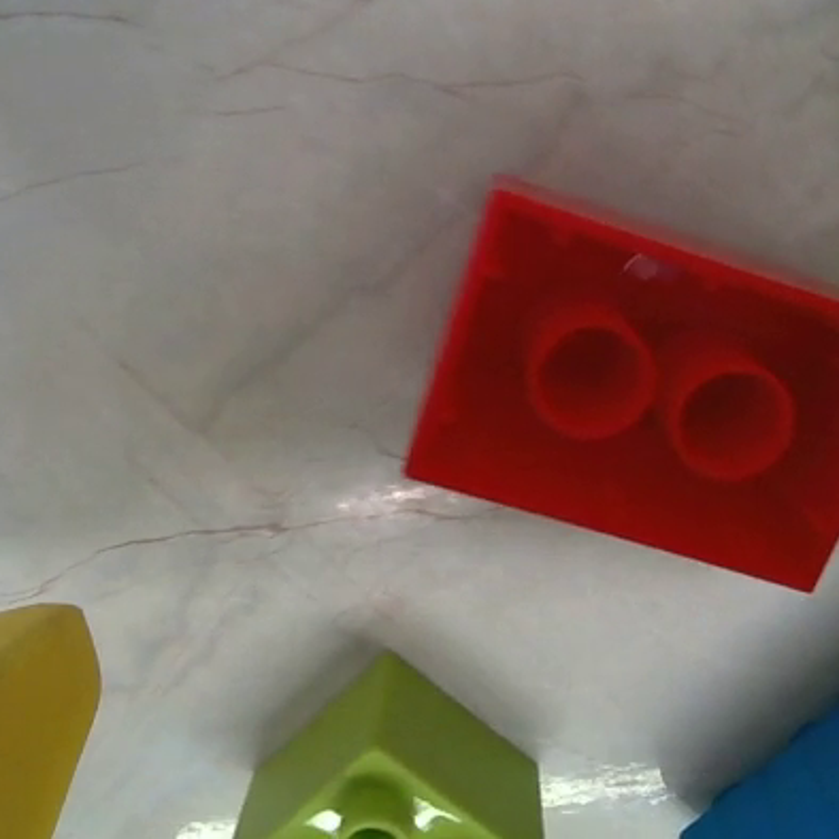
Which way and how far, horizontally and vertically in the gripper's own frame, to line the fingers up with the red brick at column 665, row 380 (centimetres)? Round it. The alignment correction needed for the red brick at column 665, row 380 in the gripper frame is 2 cm to the right and 3 cm up.
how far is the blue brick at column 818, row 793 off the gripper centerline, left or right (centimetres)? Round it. The off-center distance of the blue brick at column 818, row 793 from the gripper centerline is 4 cm to the right.
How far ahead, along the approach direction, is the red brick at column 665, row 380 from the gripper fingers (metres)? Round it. Ignoring sideways offset, the red brick at column 665, row 380 is ahead of the fingertips along the gripper's axis by 0.01 m.
